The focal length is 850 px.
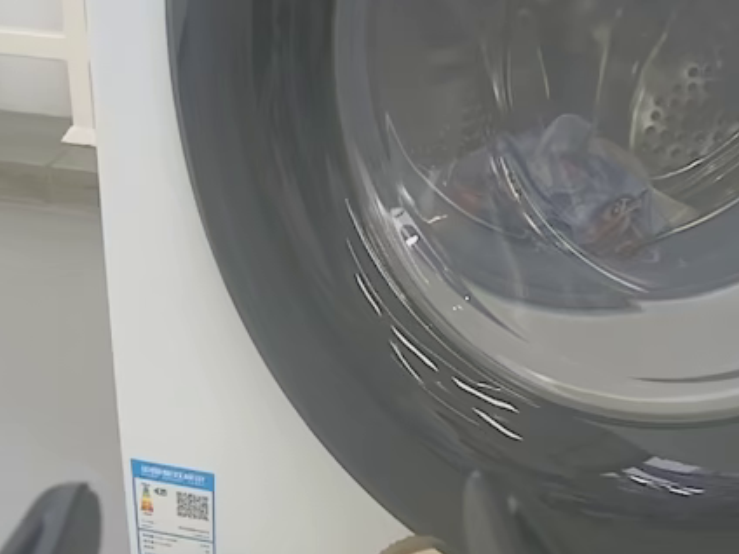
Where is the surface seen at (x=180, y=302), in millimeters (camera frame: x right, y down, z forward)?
(-132, 18, 594)

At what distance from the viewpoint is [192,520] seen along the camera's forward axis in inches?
26.80

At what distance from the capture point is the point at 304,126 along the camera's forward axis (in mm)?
525

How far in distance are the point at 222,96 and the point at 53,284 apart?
0.790 metres

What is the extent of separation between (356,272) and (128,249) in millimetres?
165

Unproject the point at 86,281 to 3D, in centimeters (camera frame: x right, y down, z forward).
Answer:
(-40.9, 0.6, 122.2)

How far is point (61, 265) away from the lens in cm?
125.0

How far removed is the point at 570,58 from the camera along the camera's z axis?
20.49 inches

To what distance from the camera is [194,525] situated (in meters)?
0.682

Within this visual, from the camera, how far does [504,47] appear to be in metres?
0.525

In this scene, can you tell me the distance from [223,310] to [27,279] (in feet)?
2.362

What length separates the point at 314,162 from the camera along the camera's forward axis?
531 millimetres

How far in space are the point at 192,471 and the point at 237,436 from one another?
58mm

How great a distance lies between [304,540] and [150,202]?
0.965 feet

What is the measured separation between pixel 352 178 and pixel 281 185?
4.7 cm

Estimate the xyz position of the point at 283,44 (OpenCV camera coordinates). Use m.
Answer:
(-0.049, -0.130, 0.503)

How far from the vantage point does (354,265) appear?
1.756ft

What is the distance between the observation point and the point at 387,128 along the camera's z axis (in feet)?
1.772
